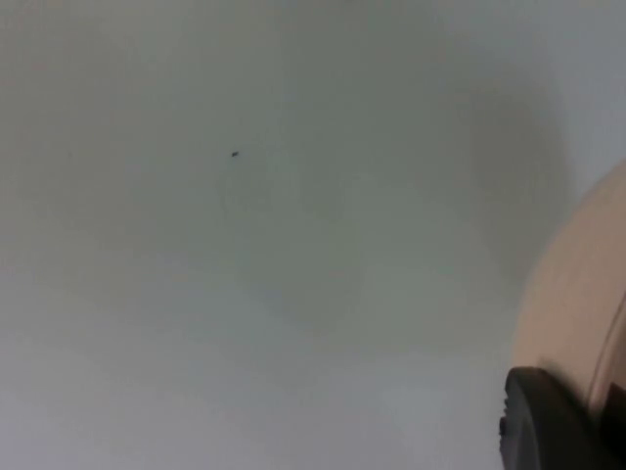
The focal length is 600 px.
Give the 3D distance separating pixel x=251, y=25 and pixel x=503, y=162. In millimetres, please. 117 mm
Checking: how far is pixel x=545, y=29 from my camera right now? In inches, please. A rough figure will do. 10 in
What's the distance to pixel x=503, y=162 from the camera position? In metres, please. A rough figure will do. 0.25 m
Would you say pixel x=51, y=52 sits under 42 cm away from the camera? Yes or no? yes
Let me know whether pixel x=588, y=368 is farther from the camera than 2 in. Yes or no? yes
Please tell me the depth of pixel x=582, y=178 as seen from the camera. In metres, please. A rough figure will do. 0.26 m
